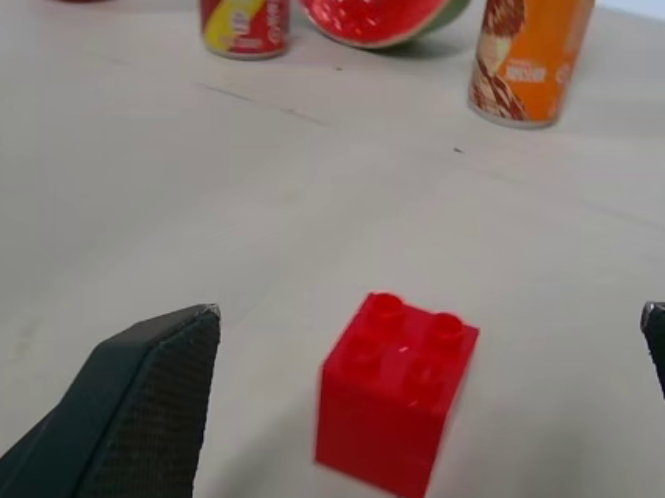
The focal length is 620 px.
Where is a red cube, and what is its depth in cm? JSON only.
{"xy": [399, 396], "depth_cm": 13.7}
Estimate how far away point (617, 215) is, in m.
0.279
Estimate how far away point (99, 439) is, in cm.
6.2
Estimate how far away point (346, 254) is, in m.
0.233
